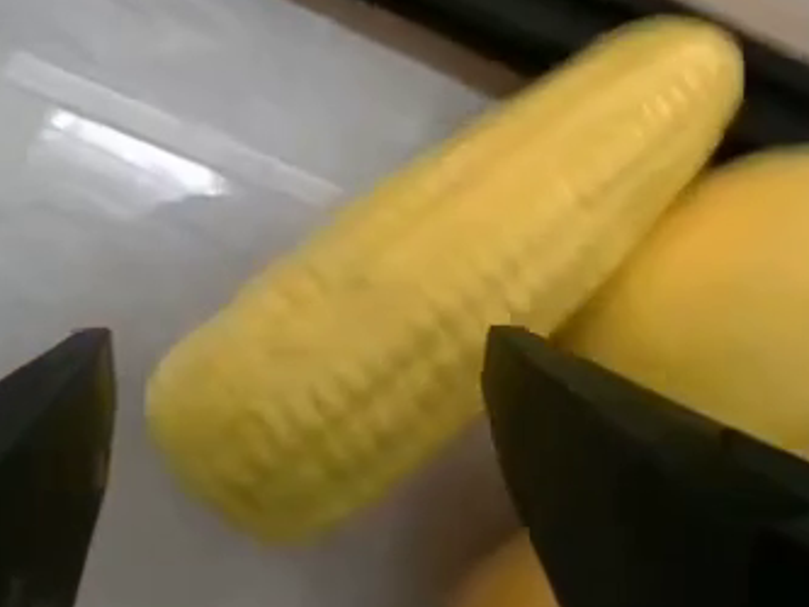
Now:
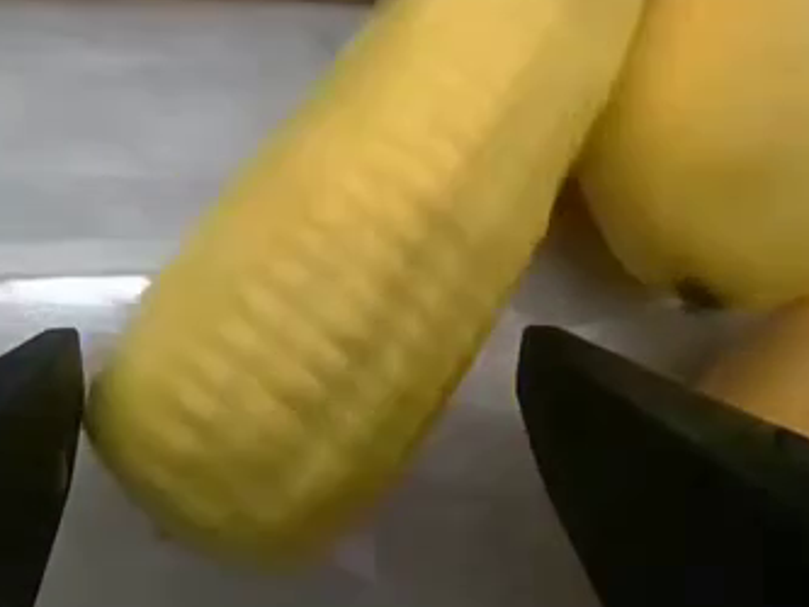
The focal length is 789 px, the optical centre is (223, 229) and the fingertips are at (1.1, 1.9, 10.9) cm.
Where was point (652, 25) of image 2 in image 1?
[661, 232]
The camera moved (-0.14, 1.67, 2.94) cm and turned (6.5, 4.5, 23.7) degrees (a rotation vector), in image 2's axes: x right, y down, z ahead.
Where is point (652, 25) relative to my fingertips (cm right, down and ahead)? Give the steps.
Match in image 1: (661, 232)
Lens distortion: small
Without the rotation = (661, 232) rotated by (-6.5, -4.5, -23.7) degrees = (567, 161)
Shift in y = 161 - 25 = 136 px
Pixels from centre = 161 - 229 = -68 px
Depth = (focal length · move down - pixels from centre · move ahead) / shift = (789 · 1.67 - (-68) · 2.94) / 136 = (1317.63 - (-199.92)) / 136 = 1517.55 / 136 = 11.2 cm
Right of the camera = (x - centre x) · depth / focal length = (652 - 223) · 11.2 / 789 = 6.1 cm
Down from the camera = (y - centre y) · depth / focal length = (25 - 229) · 11.2 / 789 = -2.9 cm
From the fingertips = (right, down, depth) - fingertips = (6.1, -2.9, 11.2) - (1.1, 1.9, 10.9) = (5.0, -4.8, 0.3) cm
If I closed now, would that point be between the fingertips? no
